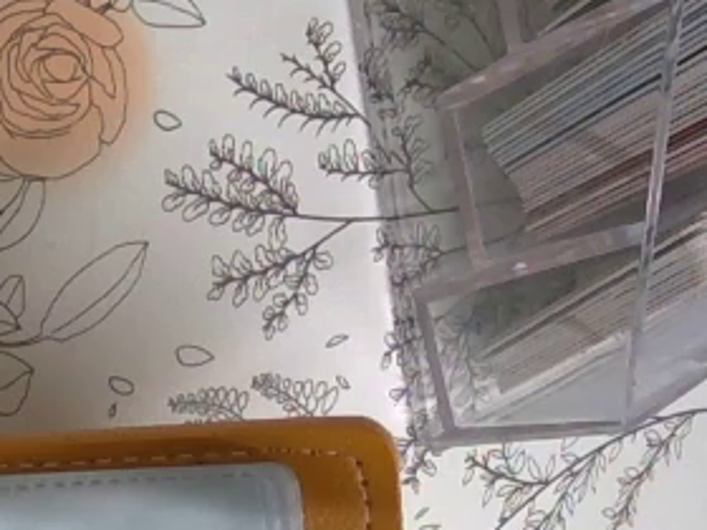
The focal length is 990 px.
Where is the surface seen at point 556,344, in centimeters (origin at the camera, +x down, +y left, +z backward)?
(1.3, -3.4, -16.8)

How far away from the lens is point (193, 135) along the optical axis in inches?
5.87

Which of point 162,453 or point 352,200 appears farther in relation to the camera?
point 352,200

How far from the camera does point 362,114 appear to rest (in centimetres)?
17.0

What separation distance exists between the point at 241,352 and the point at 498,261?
0.147ft

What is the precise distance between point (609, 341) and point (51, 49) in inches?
3.71

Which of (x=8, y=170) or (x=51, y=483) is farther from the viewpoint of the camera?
(x=8, y=170)

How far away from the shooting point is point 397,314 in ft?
0.598

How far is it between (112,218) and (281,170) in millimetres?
31

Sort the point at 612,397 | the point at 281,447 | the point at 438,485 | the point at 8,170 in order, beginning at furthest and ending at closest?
the point at 438,485
the point at 612,397
the point at 8,170
the point at 281,447

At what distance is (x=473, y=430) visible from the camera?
0.187 m

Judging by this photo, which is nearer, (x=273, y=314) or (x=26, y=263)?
(x=26, y=263)

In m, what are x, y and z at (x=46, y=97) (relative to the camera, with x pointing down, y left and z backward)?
(-0.023, 0.042, -0.133)

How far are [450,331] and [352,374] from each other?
0.022 metres

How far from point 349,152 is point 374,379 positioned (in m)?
0.042

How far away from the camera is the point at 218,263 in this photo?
0.508 feet

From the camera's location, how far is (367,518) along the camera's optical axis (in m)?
0.102

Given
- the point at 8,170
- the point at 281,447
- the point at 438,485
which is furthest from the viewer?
the point at 438,485

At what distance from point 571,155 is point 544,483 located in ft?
0.308

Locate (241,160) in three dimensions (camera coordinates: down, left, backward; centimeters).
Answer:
(-1.6, 1.8, -15.5)

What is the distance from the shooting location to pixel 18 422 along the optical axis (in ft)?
0.448

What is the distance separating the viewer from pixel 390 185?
17.6 centimetres

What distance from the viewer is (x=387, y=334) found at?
182mm
